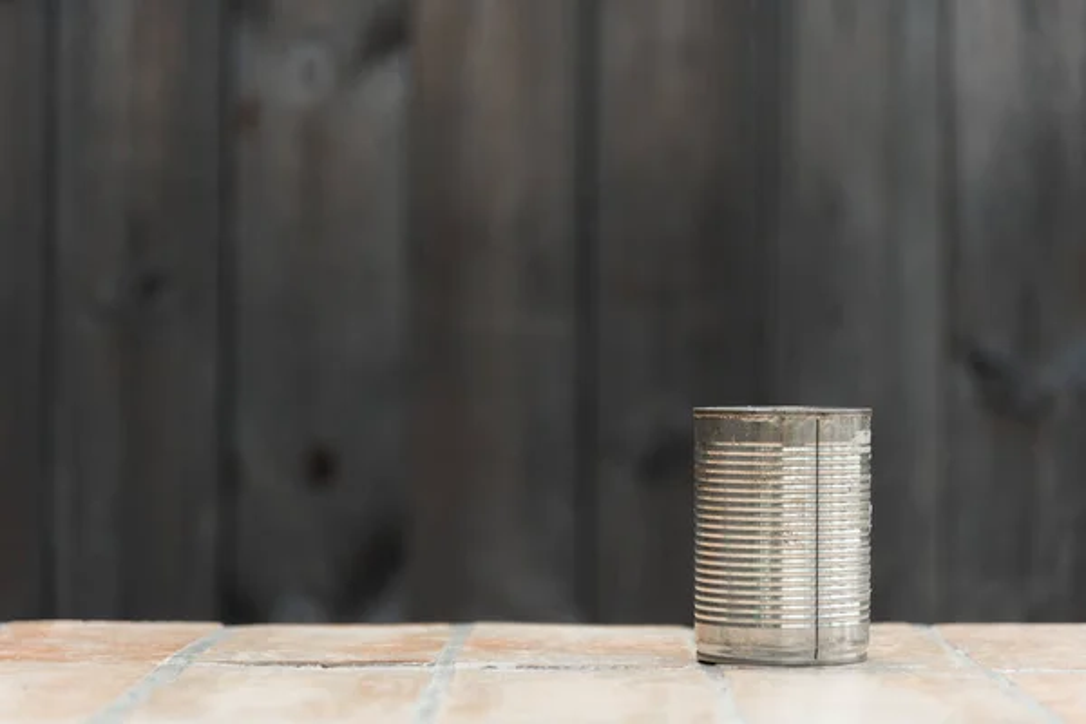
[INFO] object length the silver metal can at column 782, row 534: 110 mm
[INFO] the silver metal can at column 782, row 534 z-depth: 1082 mm
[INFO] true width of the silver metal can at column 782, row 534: 75 mm
